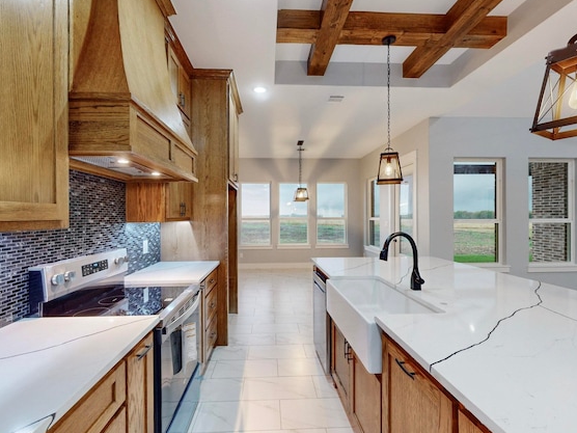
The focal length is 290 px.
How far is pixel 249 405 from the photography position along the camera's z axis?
84.7 inches

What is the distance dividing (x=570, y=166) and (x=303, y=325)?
4.55 meters

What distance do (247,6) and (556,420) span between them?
2.38 meters

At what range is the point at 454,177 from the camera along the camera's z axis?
4.16 meters

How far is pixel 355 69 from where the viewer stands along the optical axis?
3.05 metres

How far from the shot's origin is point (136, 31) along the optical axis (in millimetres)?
1520

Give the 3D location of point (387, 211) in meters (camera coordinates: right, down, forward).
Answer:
(1.91, -0.10, 5.58)

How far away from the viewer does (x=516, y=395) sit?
2.34ft

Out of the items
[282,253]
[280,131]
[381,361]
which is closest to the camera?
[381,361]

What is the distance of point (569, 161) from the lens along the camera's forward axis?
4239 mm

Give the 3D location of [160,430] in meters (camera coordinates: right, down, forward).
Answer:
(-0.61, 1.02, 1.43)

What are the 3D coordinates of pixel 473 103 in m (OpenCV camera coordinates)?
(2.47, -1.51, 3.84)

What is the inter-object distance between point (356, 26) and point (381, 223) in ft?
13.9

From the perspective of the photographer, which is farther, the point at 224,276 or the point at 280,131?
the point at 280,131

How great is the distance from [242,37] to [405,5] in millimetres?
1269

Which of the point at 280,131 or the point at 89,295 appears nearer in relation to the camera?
the point at 89,295

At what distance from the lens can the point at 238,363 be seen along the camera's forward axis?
9.03ft

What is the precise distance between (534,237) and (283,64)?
4433 millimetres

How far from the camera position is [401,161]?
489 cm

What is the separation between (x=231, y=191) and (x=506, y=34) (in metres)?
3.18

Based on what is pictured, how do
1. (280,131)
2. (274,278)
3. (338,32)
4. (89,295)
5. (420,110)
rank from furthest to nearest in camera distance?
(274,278), (280,131), (420,110), (338,32), (89,295)

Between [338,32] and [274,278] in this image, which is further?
[274,278]

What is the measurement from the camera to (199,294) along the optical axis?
226cm
